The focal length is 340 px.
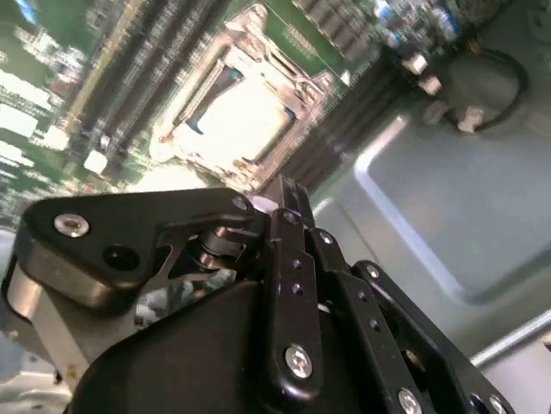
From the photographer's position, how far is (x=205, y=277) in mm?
104

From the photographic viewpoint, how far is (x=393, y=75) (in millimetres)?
211

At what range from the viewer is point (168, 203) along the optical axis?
9.1 cm

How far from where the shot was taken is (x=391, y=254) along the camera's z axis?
0.203m

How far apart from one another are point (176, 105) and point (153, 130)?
0.066 ft

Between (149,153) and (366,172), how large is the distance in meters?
0.147

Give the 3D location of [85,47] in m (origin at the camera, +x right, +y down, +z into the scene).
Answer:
(-0.089, -0.075, 0.158)

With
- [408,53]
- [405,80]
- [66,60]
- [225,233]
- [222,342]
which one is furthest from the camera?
[405,80]

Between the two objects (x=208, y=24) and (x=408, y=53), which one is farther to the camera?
(x=408, y=53)

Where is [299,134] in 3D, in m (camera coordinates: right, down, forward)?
(0.016, -0.047, 0.220)

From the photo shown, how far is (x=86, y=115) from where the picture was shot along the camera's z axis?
174 millimetres

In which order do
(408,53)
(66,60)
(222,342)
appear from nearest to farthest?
(222,342) < (66,60) < (408,53)

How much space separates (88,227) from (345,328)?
0.062 metres

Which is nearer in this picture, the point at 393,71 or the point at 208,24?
the point at 208,24

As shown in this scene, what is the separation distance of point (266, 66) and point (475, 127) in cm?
12.3

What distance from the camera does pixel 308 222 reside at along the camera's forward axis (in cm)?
12.8

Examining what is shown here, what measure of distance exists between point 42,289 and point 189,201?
42 mm

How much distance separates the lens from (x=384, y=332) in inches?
3.17

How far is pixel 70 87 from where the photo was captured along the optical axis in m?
0.167

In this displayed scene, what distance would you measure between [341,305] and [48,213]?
0.228ft

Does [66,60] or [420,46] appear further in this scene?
[420,46]

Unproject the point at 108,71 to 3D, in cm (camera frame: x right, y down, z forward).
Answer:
(-8.2, -6.6, 16.5)

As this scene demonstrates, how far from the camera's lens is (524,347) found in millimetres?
140
